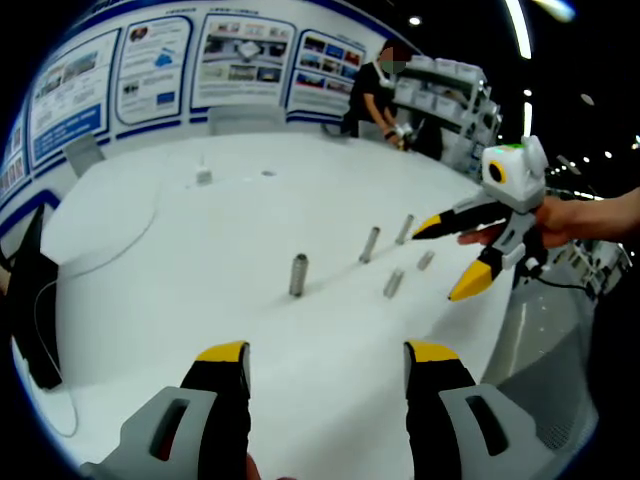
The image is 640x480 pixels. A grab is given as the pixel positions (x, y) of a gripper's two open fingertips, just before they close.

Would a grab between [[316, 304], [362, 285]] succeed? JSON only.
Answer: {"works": false, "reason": "misses"}

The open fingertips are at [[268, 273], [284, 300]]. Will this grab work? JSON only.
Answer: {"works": false, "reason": "misses"}

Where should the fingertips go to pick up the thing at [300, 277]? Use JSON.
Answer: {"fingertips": [[289, 266], [308, 291]]}

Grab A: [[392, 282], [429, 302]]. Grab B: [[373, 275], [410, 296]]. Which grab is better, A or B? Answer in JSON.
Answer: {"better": "B", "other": "finger_hits_object"}

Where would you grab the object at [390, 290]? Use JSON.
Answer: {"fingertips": [[381, 277], [404, 290]]}

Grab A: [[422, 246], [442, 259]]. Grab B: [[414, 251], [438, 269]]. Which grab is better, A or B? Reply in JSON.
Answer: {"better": "B", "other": "misses"}

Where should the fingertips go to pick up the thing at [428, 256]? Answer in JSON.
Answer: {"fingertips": [[412, 251], [439, 269]]}

